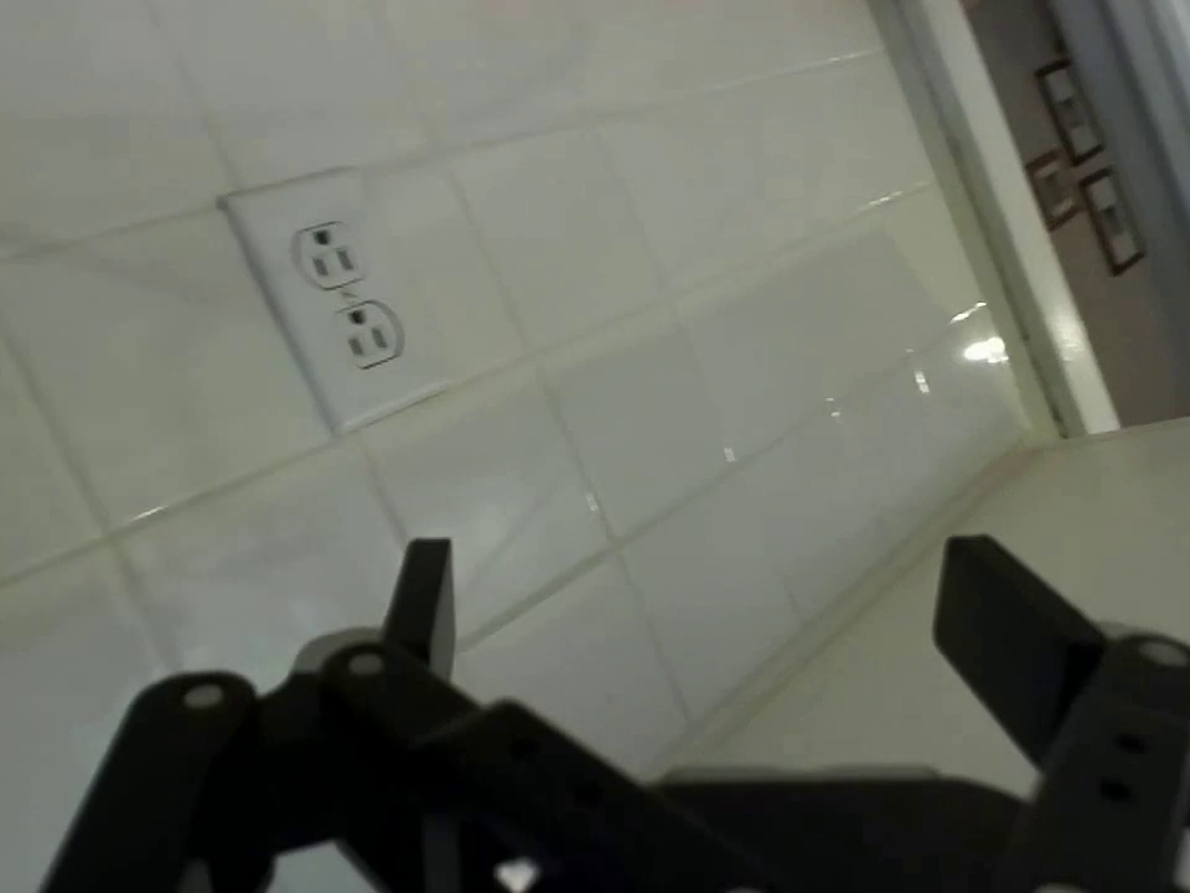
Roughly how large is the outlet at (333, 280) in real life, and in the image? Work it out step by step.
Actual size: about 12.1 cm
Edge pixels: (286, 183), (397, 410)
Apparent size = sqrt((397 - 286)^2 + (410 - 183)^2) = 253 px
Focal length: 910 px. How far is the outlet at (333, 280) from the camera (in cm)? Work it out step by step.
Distance from the camera = focal length * actual size / apparent size = 910 * 12.1 / 253 = 43.5 cm
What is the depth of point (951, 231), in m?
0.772
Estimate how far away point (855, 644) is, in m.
0.592
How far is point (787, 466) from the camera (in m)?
0.615
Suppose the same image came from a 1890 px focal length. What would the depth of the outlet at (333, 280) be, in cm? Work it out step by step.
Distance from the camera = focal length * actual size / apparent size = 1890 * 12.1 / 253 = 90.4 cm
